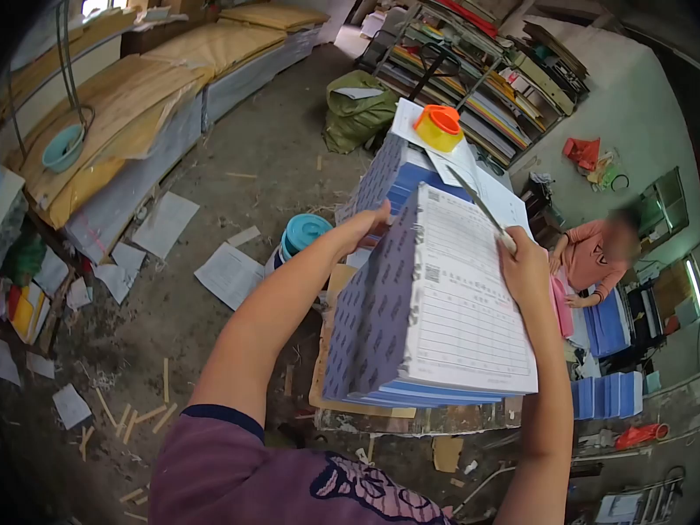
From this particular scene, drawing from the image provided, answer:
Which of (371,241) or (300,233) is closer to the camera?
(371,241)

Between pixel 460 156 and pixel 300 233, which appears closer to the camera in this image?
pixel 460 156

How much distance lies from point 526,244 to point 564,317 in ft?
3.554

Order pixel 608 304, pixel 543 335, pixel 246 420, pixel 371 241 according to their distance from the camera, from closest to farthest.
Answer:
pixel 246 420
pixel 543 335
pixel 371 241
pixel 608 304

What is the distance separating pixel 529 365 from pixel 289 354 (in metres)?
1.223

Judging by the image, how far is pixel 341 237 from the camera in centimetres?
41.7

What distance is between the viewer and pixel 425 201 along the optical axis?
346mm

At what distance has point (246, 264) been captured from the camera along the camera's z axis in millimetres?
1405

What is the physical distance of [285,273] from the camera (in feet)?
1.143

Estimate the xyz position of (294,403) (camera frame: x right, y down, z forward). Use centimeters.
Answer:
(-30.8, 75.2, 127.8)

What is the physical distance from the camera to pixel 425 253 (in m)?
0.299

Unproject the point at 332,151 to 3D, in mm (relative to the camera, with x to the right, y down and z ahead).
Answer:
(-156, -932, 2128)

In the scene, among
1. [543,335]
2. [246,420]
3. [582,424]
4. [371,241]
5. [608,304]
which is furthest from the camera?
[608,304]

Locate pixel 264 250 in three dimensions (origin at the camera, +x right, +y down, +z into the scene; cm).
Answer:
(-50.0, -7.3, 151.6)

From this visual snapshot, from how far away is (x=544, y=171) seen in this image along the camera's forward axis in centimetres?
195.9

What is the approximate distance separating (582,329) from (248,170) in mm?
2477

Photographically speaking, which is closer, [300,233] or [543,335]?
[543,335]

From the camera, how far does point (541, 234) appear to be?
205.0 centimetres

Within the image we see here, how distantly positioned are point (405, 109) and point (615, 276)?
54.97 inches

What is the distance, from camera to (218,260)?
1.384 m

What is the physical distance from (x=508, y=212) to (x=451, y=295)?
64.6 cm

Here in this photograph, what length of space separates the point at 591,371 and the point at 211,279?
7.252ft

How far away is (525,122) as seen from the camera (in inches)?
82.09
